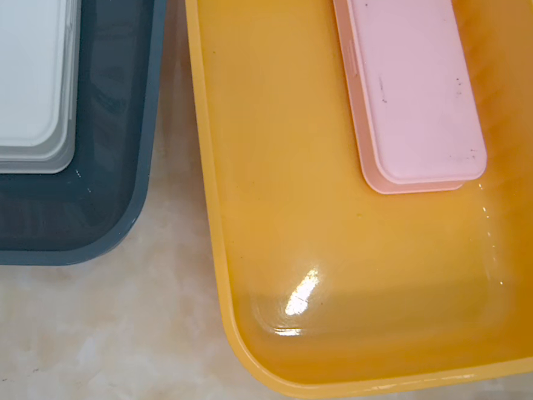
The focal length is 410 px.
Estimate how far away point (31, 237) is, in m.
0.305
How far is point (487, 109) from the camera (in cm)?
31.9
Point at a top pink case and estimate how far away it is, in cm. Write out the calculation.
Position in the image: (411, 94)
Edge pixels: (345, 72), (463, 52)
Size in pixels = sqrt((463 - 345)^2 + (72 - 52)^2) = 120 px
Real size ≈ 9.1 cm
Depth = focal length * real size / size in pixels = 410 * 9.1 / 120 = 31.1 cm
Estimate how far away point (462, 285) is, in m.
0.314
